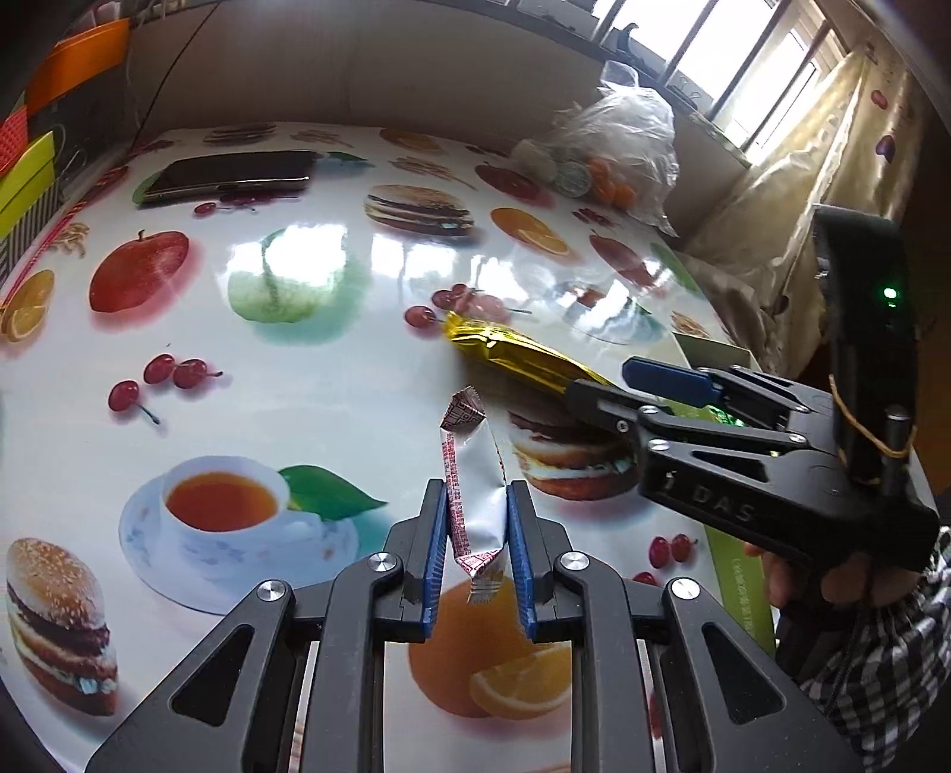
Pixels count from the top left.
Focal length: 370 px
**Question:** The white candy packet width? Round it.
**Answer:** 2cm.

**Question:** What is the depth value of the white candy packet?
[A] 26cm [B] 12cm
**Answer:** B

